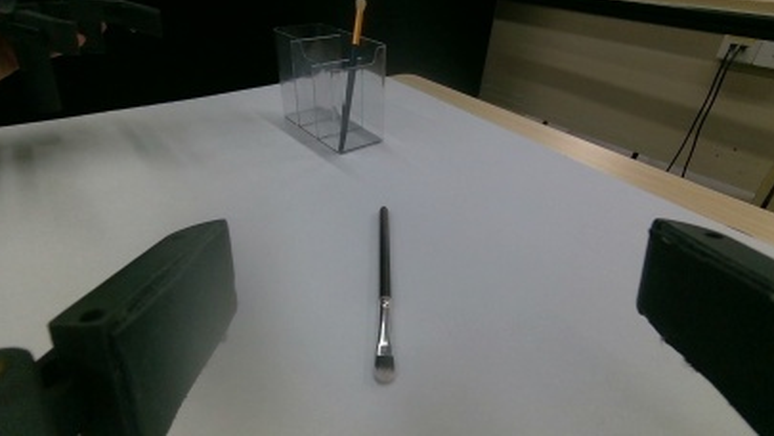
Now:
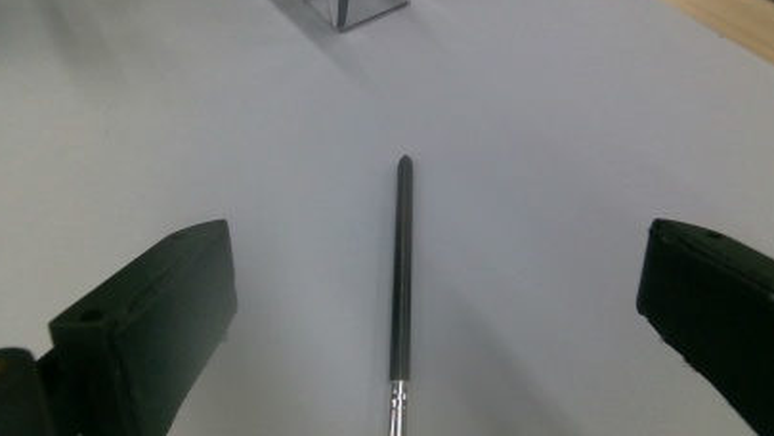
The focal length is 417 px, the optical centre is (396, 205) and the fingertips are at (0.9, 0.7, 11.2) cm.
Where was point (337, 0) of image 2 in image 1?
[339, 138]
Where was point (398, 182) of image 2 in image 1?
[380, 219]
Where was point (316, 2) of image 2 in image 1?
[325, 140]
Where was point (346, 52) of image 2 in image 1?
[344, 163]
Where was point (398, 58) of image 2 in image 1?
[377, 166]
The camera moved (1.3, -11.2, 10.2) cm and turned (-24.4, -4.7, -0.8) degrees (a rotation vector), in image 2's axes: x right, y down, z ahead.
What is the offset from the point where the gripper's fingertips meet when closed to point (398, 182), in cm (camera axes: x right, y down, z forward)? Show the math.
In image 1: (380, 219)
Lens distortion: small
Corrected for the turn = (380, 219) rotated by (24.4, 4.7, 0.8) degrees = (416, 32)
Disparity in y = 32 - 182 = -150 px
Pixels from centre = 32 - 205 = -173 px
Depth = (focal length × move down - pixels from centre × move ahead) / disparity = (417 × (-11.2) - (-173) × 10.2) / (-150) = (-4670.4 - (-1764.6)) / (-150) = -2905.8 / (-150) = 19.4 cm
Right of the camera = (x - centre x) × depth / focal length = (398 - 396) × 19.4 / 417 = 0.1 cm
Down from the camera = (y - centre y) × depth / focal length = (182 - 205) × 19.4 / 417 = -1.1 cm
Offset = (right, down, depth) - fingertips = (0.1, -1.1, 19.4) - (0.9, 0.7, 11.2) = (-0.8, -1.8, 8.2) cm
Between the fingers? no
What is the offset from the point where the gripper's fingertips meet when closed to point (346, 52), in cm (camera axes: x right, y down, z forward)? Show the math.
In image 1: (344, 163)
Lens distortion: small
Corrected for the turn = (344, 163) rotated by (24.4, 4.7, 0.8) degrees = (376, -37)
Disparity in y = -37 - 52 = -89 px
Pixels from centre = -37 - 205 = -242 px
Depth = (focal length × move down - pixels from centre × move ahead) / disparity = (417 × (-11.2) - (-242) × 10.2) / (-89) = (-4670.4 - (-2468.4)) / (-89) = -2202 / (-89) = 24.7 cm
Right of the camera = (x - centre x) × depth / focal length = (346 - 396) × 24.7 / 417 = -3.0 cm
Down from the camera = (y - centre y) × depth / focal length = (52 - 205) × 24.7 / 417 = -9.1 cm
Offset = (right, down, depth) - fingertips = (-3.0, -9.1, 24.7) - (0.9, 0.7, 11.2) = (-3.9, -9.8, 13.5) cm
Between the fingers? no
